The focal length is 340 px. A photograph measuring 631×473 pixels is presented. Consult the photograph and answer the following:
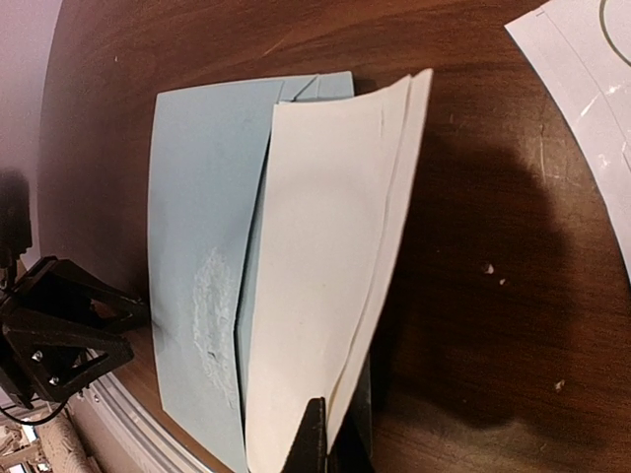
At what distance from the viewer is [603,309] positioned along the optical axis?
0.223 ft

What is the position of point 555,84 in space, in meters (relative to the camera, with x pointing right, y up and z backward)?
(0.064, 0.041, -0.069)

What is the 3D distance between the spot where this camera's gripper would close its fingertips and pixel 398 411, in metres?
0.03

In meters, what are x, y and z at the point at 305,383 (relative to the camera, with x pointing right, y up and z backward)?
(-0.005, -0.055, -0.114)

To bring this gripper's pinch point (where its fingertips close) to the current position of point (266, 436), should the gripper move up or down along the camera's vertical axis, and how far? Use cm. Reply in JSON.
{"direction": "down", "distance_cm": 4.2}

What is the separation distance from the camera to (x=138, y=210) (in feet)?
0.62

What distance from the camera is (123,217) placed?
204mm

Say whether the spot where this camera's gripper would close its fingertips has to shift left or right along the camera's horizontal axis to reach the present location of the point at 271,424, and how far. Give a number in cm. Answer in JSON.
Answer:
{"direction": "left", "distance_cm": 2.4}

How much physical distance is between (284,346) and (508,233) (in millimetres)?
88

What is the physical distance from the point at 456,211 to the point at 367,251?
0.03 m

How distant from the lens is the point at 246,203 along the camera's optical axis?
132 mm

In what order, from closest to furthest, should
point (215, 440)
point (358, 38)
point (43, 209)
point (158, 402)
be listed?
point (358, 38)
point (215, 440)
point (158, 402)
point (43, 209)

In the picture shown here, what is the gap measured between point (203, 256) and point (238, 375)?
2.38 inches

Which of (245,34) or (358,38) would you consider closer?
(358,38)

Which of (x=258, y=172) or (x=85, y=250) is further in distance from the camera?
(x=85, y=250)

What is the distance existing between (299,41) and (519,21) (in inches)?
3.08

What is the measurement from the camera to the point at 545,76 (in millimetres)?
70

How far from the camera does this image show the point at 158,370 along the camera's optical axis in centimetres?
20.2

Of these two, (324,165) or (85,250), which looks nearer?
(324,165)

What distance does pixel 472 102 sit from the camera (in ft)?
0.27

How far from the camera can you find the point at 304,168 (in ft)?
0.36

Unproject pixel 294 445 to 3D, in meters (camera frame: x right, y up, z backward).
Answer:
(-0.006, -0.048, -0.066)

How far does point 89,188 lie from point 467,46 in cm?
29.6

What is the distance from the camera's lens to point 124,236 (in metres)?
0.21

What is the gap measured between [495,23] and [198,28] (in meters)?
0.14

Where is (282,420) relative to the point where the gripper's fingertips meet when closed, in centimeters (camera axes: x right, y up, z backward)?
(-1.8, -2.5, -3.6)

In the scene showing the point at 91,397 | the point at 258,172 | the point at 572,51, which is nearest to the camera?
the point at 572,51
